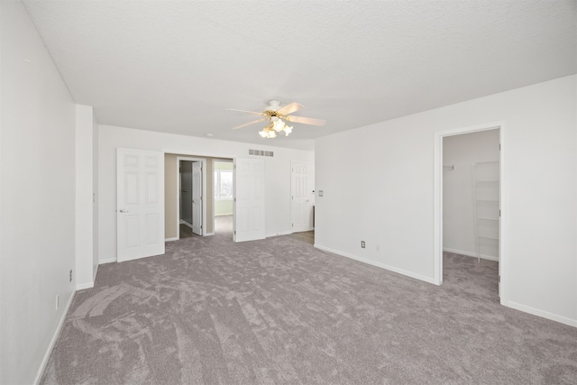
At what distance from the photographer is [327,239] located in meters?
5.21

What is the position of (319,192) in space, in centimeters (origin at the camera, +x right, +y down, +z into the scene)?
(70, 0, 542)

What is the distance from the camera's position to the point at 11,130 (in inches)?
54.1

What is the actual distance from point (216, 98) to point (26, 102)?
1782 millimetres

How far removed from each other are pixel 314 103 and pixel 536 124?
97.8 inches

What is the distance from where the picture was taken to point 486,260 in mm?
4523

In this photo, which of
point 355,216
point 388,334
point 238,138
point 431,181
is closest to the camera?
point 388,334

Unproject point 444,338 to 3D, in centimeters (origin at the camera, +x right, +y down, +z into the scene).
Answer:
(143, 133, 220)

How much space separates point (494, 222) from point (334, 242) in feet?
9.79

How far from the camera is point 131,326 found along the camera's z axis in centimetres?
236

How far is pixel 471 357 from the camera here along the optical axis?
1.96m

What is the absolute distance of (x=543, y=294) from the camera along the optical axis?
8.55 feet

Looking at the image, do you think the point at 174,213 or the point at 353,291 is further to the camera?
the point at 174,213

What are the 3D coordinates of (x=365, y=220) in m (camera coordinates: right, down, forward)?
(1.42, 0.52, 4.44)

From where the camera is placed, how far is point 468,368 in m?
1.84

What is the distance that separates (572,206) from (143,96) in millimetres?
4909

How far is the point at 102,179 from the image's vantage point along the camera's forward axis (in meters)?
4.39

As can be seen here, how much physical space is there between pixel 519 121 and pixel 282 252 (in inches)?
162

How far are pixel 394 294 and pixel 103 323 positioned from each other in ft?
10.8

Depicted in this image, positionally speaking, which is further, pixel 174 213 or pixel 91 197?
pixel 174 213

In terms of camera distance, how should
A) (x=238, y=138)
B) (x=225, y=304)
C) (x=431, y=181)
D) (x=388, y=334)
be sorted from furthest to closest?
(x=238, y=138) → (x=431, y=181) → (x=225, y=304) → (x=388, y=334)

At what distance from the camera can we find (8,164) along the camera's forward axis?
134 cm

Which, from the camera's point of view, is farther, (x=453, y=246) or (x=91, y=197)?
(x=453, y=246)
